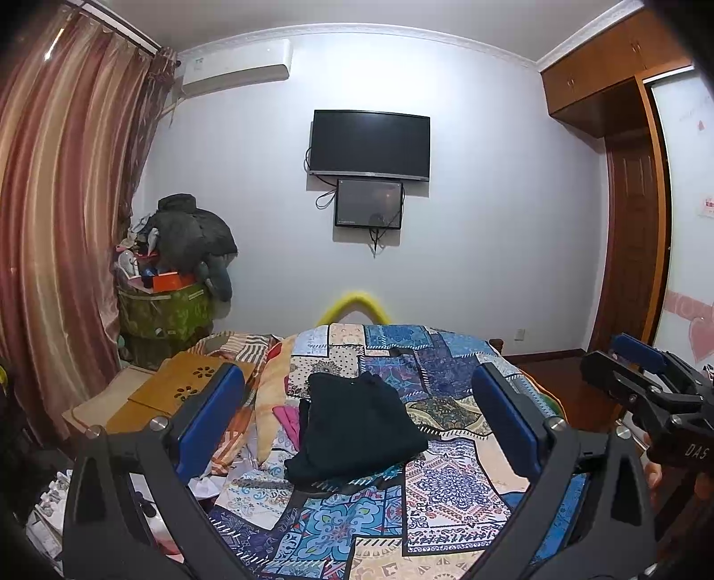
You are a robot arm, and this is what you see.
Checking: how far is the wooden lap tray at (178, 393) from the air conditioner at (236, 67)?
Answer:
1.94 meters
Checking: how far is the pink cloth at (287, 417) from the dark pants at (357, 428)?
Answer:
0.21 meters
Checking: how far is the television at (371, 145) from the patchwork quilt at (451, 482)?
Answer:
1.67 meters
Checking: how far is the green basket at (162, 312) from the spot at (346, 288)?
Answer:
1.18 meters
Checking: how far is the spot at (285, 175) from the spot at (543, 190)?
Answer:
1.86 meters
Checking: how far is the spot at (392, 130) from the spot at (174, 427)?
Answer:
1.78 meters
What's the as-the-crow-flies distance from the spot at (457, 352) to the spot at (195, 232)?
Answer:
1.50 meters
